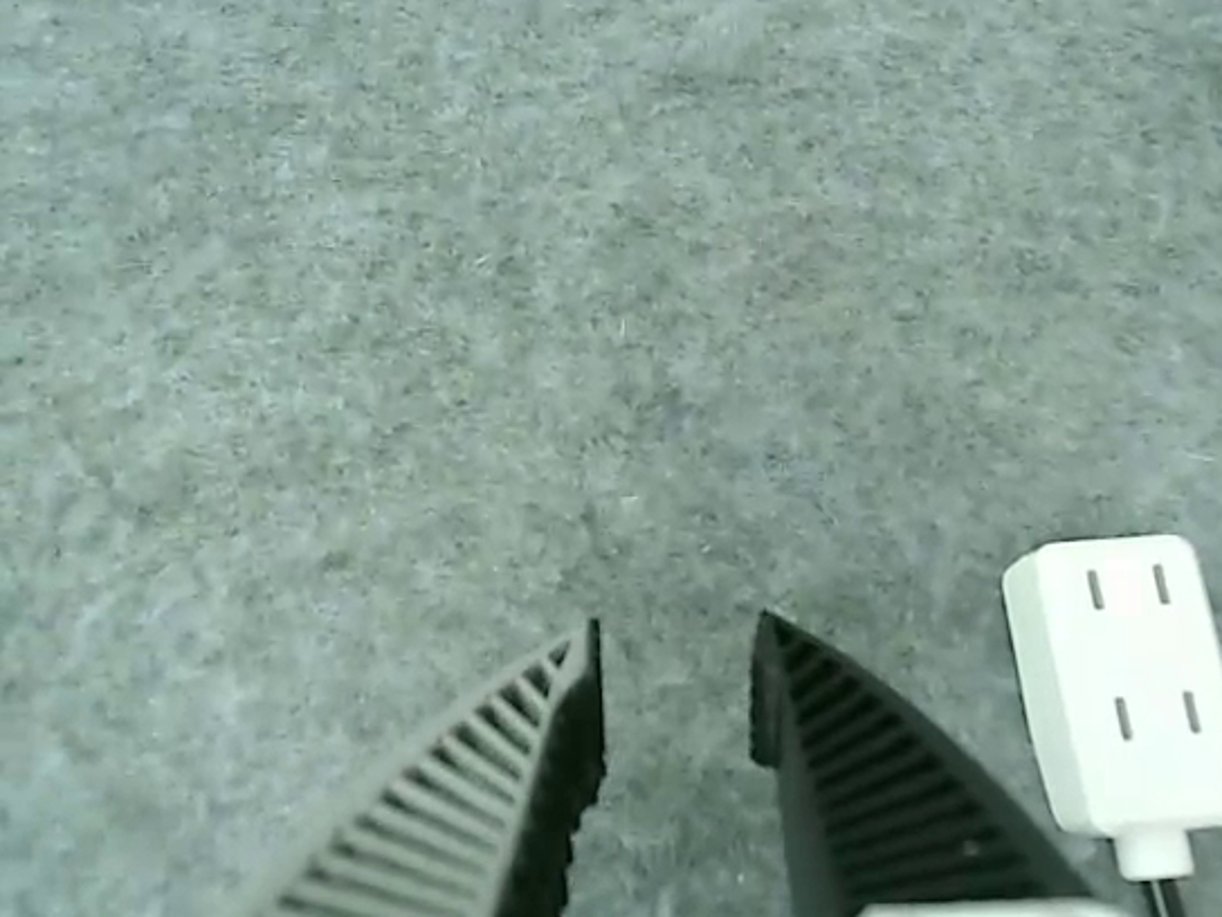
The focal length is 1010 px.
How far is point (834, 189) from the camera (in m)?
0.239
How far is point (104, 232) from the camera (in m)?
0.221
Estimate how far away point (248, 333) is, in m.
0.212
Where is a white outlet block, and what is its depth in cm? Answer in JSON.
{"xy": [1119, 686], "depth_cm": 17.0}
